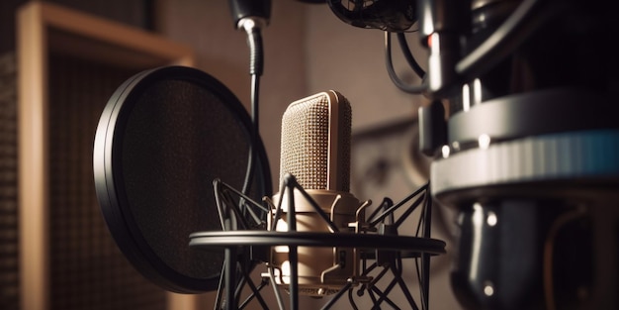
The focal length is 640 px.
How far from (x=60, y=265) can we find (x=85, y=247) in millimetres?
60

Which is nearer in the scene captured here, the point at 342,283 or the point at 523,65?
the point at 523,65

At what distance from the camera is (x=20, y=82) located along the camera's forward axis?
1.11 metres

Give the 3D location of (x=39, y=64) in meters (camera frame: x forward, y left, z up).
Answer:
(1.08, 0.46, 0.15)

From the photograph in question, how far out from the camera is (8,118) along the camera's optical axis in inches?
46.3

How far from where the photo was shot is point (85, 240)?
127 cm

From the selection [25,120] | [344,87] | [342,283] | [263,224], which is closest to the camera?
[342,283]

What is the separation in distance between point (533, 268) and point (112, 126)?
1.03 feet

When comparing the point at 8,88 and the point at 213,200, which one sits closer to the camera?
the point at 213,200

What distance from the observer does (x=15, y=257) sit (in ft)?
3.79

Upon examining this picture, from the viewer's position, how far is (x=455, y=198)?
268 millimetres

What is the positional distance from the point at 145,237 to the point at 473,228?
0.89 ft

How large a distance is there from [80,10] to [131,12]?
11cm

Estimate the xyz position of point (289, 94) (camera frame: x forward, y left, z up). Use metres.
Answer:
(1.41, 0.04, 0.13)

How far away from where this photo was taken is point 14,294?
114 cm

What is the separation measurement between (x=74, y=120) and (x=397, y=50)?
66 centimetres

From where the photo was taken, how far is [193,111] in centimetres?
55

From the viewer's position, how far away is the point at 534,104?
238 millimetres

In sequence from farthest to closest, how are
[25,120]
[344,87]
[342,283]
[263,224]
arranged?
[344,87]
[25,120]
[263,224]
[342,283]

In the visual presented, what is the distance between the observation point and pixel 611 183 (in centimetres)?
22

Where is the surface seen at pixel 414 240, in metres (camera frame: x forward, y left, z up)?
(0.37, -0.06, -0.05)

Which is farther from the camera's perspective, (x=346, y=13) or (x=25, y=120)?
(x=25, y=120)

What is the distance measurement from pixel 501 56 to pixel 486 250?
0.24 ft
